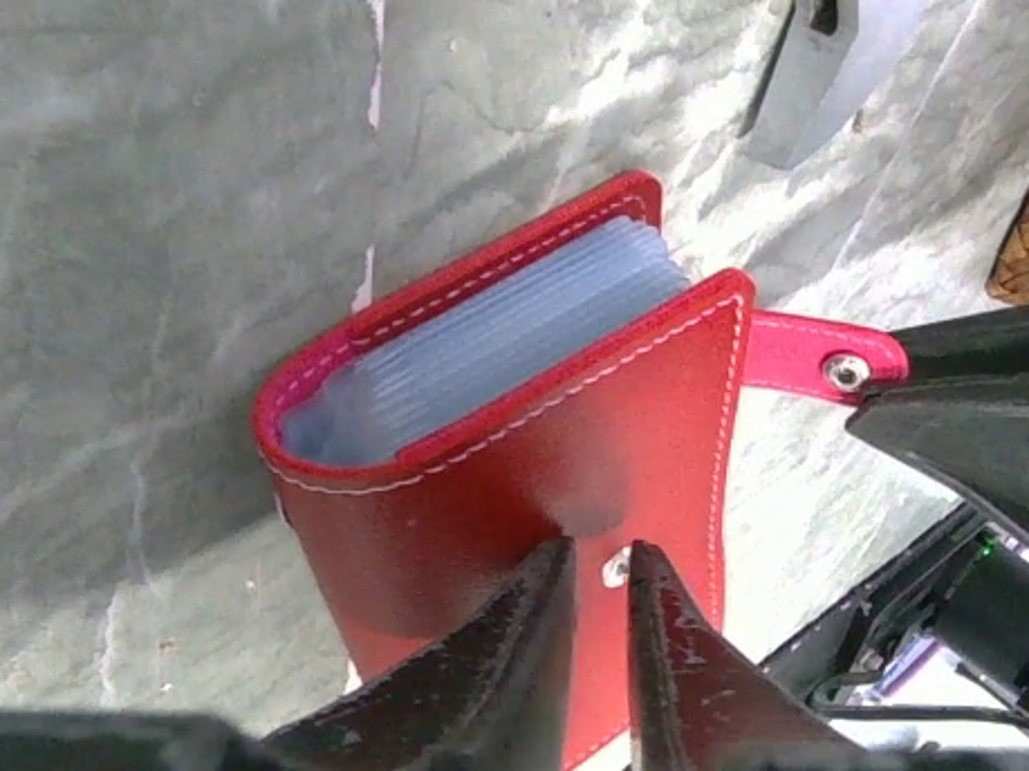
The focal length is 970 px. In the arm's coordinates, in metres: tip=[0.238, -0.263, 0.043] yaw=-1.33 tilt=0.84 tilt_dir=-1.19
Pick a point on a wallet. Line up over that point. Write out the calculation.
Wallet: pixel (583, 460)
Spot straight below the gripper: (457, 451)
Gap right in the image ≈ 0.000 m
Gap up in the image ≈ 0.020 m
Image right, in the arm's axes = (cos(yaw), sin(yaw)) = (cos(-1.33), sin(-1.33)) = (0.238, -0.971)
Image up, in the arm's axes = (-sin(yaw), cos(yaw)) = (0.971, 0.238)
Move = gap right · image right + gap up · image up = 0.000 · (0.238, -0.971) + 0.020 · (0.971, 0.238) = (0.019, 0.005) m
Target = tip + move = (0.238, -0.263) + (0.019, 0.005) = (0.257, -0.258) m
Distance to move = √(0.019² + 0.005²) = 0.01965 m
Already lined up (within 0.02 m)? 0.01965 < 0.02, so yes
